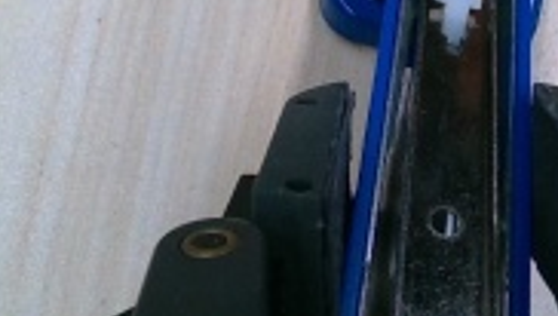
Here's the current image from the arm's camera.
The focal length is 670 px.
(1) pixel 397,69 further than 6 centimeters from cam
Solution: yes
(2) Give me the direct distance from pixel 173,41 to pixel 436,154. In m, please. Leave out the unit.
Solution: 0.08
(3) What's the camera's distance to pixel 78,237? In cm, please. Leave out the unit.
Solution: 15
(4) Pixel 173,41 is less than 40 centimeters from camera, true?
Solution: yes
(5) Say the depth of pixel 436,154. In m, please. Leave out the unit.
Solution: 0.09
